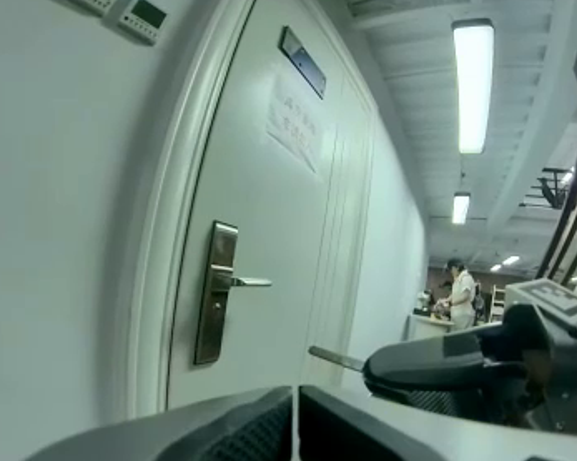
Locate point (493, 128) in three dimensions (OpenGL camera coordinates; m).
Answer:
(1.775, 0.951, -1.808)

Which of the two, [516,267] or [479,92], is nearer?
[479,92]

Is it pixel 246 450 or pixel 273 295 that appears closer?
pixel 246 450

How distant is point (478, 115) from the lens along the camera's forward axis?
1328 mm

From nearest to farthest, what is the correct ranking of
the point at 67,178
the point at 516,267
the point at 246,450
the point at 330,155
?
the point at 246,450
the point at 67,178
the point at 330,155
the point at 516,267

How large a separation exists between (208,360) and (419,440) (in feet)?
1.85

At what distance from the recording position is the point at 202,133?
51.3 cm

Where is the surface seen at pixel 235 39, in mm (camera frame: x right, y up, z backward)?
(-133, 488, -565)

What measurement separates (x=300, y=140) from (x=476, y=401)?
0.80 metres

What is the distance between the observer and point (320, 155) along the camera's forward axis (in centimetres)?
91.4

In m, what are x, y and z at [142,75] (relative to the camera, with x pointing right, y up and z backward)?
(-0.263, 0.290, -0.396)

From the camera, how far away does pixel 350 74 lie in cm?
111.5

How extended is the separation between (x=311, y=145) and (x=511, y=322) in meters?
0.82

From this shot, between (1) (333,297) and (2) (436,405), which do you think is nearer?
(2) (436,405)

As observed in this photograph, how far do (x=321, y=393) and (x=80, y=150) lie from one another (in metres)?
0.46

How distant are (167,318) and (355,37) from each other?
5.329 ft

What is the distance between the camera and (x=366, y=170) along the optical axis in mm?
1295

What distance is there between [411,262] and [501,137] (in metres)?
1.63

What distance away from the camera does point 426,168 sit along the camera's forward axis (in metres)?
2.79

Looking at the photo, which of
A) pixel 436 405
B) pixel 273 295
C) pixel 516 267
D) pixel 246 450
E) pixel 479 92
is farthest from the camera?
pixel 516 267

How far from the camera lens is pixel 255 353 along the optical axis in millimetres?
652

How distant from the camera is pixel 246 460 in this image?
0.207ft

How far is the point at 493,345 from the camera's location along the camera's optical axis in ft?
0.43
